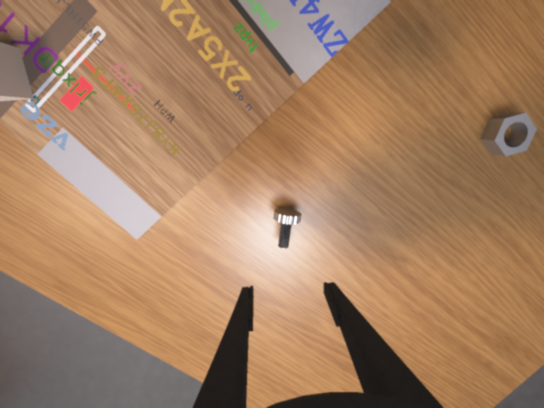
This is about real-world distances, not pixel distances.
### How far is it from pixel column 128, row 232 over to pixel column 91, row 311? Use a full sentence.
Pixel column 91, row 311 lies at a distance from pixel column 128, row 232 of about 0.074 m.

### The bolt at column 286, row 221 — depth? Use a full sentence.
The estimated depth of the bolt at column 286, row 221 from the camera is 0.199 m.

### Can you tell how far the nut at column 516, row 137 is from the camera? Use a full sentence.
Looking through the camera, the nut at column 516, row 137 is about 0.210 m away.

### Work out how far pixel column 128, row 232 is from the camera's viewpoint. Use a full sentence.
From the lens, pixel column 128, row 232 is about 0.209 m away.

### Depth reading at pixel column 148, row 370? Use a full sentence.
The distance from the camera to pixel column 148, row 370 is 1.346 m.

